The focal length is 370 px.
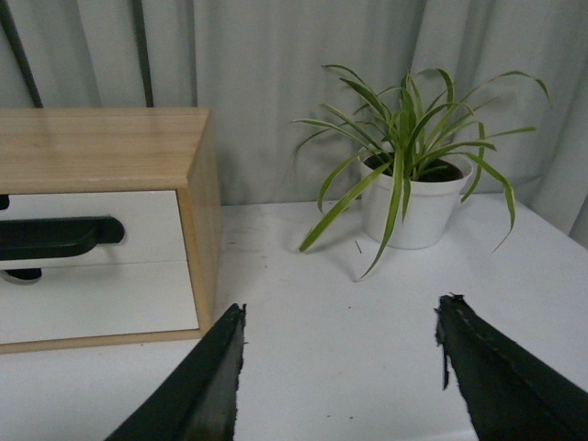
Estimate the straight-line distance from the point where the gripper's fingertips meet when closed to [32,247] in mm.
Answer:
301

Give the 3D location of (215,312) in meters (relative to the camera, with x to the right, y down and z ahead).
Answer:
(-0.102, 0.113, 0.472)

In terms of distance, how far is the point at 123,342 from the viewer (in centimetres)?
41.7

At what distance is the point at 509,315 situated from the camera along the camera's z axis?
1.570ft

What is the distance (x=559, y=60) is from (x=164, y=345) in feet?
2.444

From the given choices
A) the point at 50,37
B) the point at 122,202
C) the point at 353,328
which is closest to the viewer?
the point at 122,202

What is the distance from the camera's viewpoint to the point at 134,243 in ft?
1.144

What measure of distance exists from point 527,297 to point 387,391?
0.275 meters

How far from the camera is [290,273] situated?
54.3cm

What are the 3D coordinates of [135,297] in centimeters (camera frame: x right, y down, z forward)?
(-16.8, 7.6, 38.4)

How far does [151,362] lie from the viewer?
0.401 m

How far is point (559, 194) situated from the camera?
680 millimetres

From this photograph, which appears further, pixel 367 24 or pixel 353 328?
pixel 367 24

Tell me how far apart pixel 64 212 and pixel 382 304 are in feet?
1.256

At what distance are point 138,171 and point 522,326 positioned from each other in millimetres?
487

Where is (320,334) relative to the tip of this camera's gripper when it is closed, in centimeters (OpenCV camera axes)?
(2.3, 11.1, 34.5)

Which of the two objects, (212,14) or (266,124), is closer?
(212,14)

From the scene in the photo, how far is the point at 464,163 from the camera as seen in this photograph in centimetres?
59.3

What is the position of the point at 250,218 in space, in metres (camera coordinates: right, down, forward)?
(-0.081, -0.013, 0.674)

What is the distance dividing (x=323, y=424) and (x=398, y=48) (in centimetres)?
54.9

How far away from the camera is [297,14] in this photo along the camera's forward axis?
536 millimetres

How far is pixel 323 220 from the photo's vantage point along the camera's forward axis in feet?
1.748

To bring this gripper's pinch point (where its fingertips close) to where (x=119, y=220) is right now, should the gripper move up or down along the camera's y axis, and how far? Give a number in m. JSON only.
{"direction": "up", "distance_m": 0.026}

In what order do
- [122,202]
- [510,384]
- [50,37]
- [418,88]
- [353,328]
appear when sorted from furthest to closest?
[418,88], [50,37], [353,328], [122,202], [510,384]

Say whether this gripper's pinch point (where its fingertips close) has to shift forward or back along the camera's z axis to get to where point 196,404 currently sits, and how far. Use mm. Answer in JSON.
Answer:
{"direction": "back", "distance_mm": 33}

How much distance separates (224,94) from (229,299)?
0.324 metres

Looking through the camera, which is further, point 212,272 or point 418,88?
point 418,88
